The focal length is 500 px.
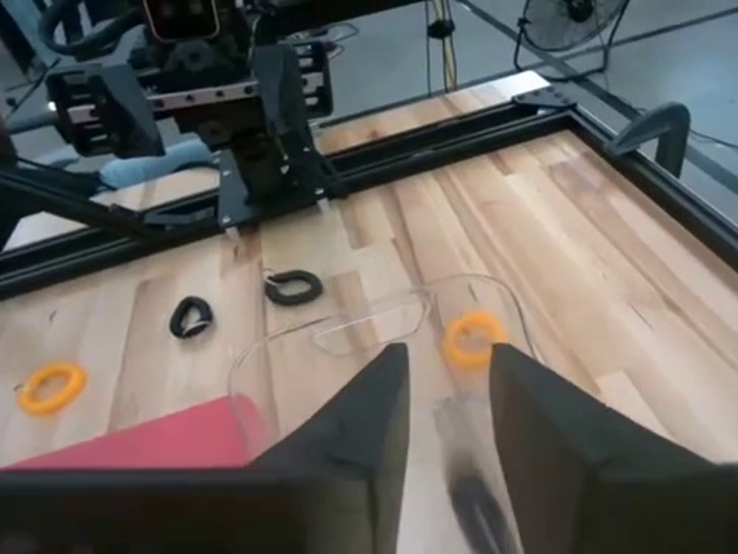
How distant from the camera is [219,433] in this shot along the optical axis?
1.045 feet

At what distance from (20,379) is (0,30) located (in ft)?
15.486

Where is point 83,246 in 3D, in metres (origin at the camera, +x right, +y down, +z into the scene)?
(-0.333, -0.035, 0.604)

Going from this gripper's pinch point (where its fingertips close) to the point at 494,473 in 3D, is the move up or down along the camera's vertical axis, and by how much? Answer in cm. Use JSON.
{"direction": "down", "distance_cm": 10.8}

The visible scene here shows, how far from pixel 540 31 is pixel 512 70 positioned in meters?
0.225

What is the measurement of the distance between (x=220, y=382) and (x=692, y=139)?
2171mm

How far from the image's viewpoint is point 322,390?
39.5cm

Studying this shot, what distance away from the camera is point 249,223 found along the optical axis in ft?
1.886

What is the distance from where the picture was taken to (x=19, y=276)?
1.922 ft

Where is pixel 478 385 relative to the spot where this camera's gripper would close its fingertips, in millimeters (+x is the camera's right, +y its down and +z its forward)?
(64, 61, 256)

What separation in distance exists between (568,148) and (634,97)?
206.9 centimetres

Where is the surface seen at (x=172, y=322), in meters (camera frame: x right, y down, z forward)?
(-0.182, 0.043, 0.478)

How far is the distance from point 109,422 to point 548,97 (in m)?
0.590

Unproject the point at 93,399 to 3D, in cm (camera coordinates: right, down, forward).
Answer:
(-23.8, 10.6, 44.5)

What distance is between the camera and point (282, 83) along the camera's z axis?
34.0 cm

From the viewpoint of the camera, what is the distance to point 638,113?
2.123m

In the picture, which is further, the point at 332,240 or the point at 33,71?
the point at 33,71

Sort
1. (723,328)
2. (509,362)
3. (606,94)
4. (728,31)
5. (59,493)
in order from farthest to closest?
(728,31) > (606,94) > (723,328) > (509,362) > (59,493)

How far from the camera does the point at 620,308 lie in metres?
0.384

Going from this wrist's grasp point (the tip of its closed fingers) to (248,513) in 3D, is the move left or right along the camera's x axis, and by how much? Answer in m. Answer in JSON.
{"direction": "left", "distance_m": 0.027}

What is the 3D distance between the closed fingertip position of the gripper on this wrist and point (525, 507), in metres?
0.034

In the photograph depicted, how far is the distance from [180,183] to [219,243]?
0.554 ft

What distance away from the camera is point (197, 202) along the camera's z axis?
0.613m

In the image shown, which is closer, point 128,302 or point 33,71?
point 128,302

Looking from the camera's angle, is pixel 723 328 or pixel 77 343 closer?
pixel 723 328

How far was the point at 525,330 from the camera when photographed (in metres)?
0.389

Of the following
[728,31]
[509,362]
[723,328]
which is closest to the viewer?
[509,362]
